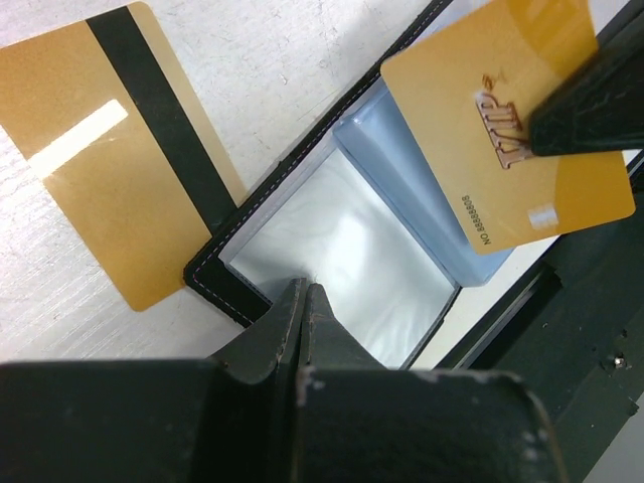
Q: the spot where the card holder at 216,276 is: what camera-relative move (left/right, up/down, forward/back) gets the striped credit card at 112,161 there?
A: right: 2.9 cm, down: 3.7 cm, forward: 1.7 cm
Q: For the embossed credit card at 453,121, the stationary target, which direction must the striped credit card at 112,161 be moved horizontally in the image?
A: right
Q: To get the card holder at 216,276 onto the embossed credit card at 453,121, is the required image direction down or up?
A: up
